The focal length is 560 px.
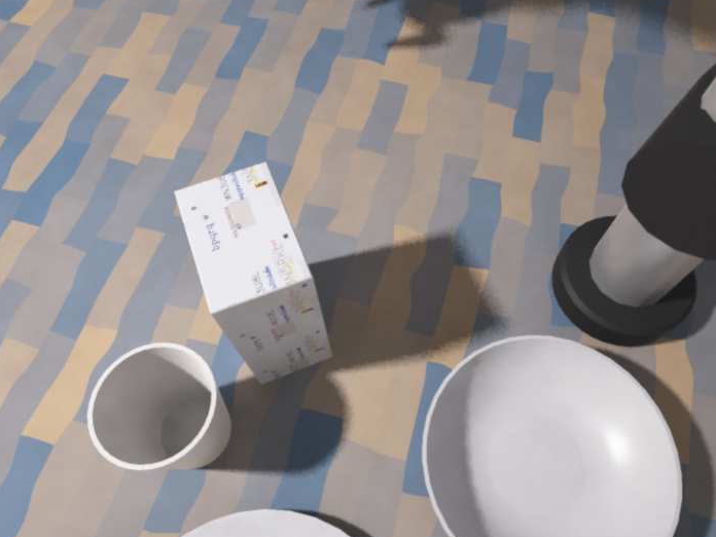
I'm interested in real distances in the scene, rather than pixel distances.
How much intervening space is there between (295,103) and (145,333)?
11.55 inches

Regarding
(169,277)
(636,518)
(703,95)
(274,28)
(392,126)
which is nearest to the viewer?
(703,95)

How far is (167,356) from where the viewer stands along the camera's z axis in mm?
410

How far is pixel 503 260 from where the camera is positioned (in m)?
0.53

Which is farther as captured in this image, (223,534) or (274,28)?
(274,28)

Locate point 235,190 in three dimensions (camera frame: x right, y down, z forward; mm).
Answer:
(-82, -52, 378)

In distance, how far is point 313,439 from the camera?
1.507ft

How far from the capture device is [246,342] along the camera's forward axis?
0.39 meters

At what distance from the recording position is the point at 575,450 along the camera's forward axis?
0.44 m

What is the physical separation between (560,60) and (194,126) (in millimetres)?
419

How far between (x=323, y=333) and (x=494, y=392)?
150 mm

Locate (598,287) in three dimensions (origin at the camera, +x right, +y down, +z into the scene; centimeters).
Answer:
(20.5, 1.6, 47.2)

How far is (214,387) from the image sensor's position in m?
0.38

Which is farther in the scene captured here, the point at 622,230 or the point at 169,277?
the point at 169,277

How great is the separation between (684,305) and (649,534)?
18.6 cm

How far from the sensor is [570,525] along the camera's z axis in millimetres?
418

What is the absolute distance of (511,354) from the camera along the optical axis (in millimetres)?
453
